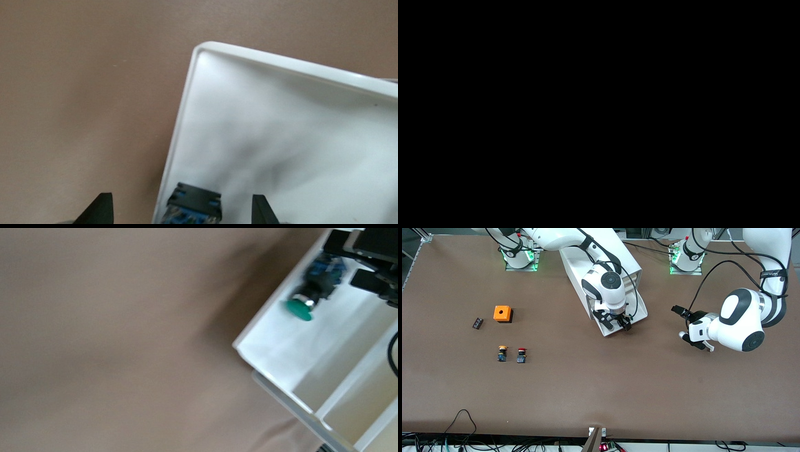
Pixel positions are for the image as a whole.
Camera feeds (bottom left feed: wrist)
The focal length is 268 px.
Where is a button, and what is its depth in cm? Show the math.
Pixel: (313, 284)
Edges: (303, 275), (329, 296)
Span in pixels = √((329 − 303)² + (296 − 275)²) = 33 px
True span ≈ 4.2 cm
Depth = focal length × true span / span in pixels = 268 × 4.2 / 33 = 34.1 cm
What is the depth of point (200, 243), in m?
0.32
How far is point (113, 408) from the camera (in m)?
0.39
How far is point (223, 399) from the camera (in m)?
0.49
